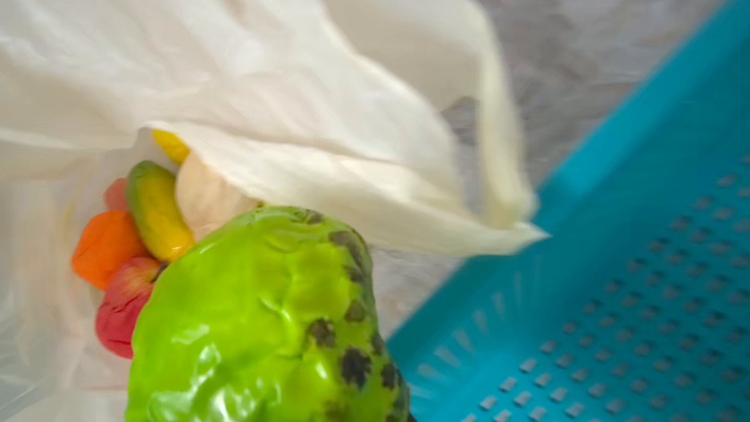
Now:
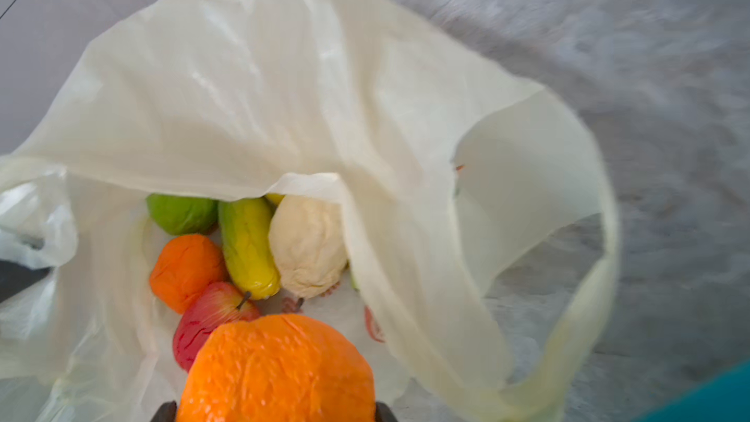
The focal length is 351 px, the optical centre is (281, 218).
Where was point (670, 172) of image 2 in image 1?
[523, 64]
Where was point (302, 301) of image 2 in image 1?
hidden
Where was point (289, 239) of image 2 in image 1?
[191, 197]
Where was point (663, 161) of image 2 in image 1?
[517, 55]
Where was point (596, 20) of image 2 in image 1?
out of view
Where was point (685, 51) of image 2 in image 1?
out of view
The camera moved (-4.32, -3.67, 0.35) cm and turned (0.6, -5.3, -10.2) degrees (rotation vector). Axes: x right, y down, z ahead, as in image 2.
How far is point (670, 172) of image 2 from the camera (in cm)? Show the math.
Match in image 1: (523, 64)
Lens distortion: small, but non-square pixels can throw off triangulation
Estimated depth ~ 22.4 cm
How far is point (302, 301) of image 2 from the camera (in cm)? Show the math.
Match in image 1: hidden, so can't triangulate
Estimated depth ~ 30.3 cm
